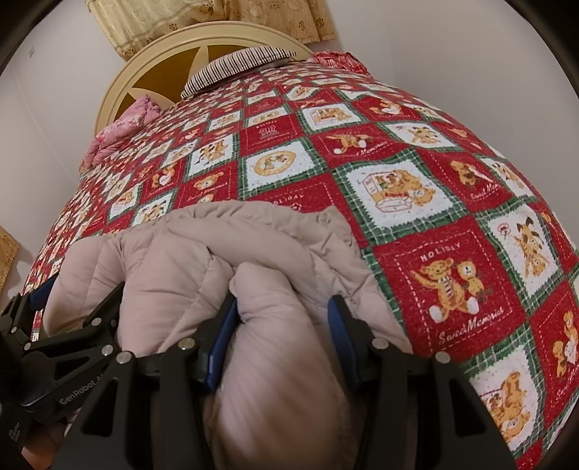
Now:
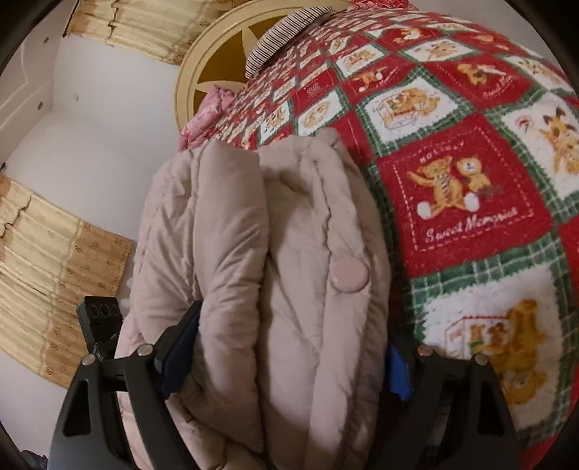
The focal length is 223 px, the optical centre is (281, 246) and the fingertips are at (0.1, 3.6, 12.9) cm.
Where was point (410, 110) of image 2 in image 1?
[403, 195]
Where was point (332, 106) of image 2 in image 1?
[299, 159]
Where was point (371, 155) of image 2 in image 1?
[363, 238]
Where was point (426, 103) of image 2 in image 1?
[421, 192]
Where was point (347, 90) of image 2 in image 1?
[318, 146]
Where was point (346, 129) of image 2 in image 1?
[320, 193]
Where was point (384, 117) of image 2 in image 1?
[372, 194]
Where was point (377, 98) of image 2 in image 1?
[363, 170]
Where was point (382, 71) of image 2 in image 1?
[366, 139]
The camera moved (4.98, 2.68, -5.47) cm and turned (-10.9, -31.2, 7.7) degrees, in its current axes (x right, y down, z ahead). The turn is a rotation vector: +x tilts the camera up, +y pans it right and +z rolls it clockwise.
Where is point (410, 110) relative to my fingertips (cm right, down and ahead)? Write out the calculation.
Same point in image 1: (403, 195)
Lens distortion: noticeable, but triangulation still works here
With the camera's turn undone = (403, 195) rotated by (10.9, 31.2, -7.7) degrees = (679, 40)
Parallax in x = 679 - 410 = 269 px
Pixels from centre = 679 - 281 = 398 px
Depth = (focal length · move right - pixels from centre · move ahead) / parallax = (223 · 4.98 - 398 · (-5.47)) / 269 = (1110.54 - (-2177.06)) / 269 = 3287.6 / 269 = 12.2 cm
Right of the camera ≈ 9.6 cm
Down from the camera ≈ -10.2 cm
From the fingertips = (right, down, depth) - fingertips = (9.6, -10.2, 12.2) - (0.1, 3.6, 12.9) = (9.5, -13.8, -0.7) cm
Between the fingers? no
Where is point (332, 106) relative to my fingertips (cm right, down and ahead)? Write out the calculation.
Same point in image 1: (299, 159)
Lens distortion: too large to triangulate
Estimated depth ≈ 21.2 cm
Right of the camera ≈ 5.8 cm
Down from the camera ≈ -16.0 cm
From the fingertips = (right, down, depth) - fingertips = (5.8, -16.0, 21.2) - (0.1, 3.6, 12.9) = (5.7, -19.6, 8.3) cm
Between the fingers? no
